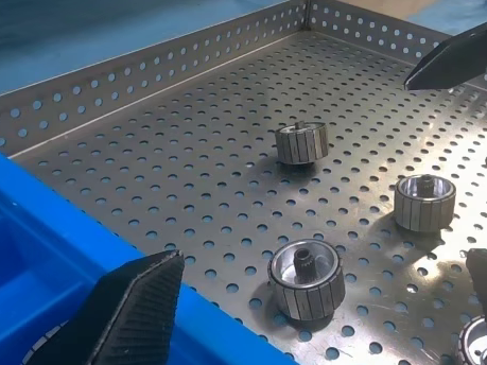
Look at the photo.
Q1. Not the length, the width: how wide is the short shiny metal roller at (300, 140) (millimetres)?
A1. 33 millimetres

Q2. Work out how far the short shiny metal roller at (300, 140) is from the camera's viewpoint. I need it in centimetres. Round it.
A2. 27 centimetres

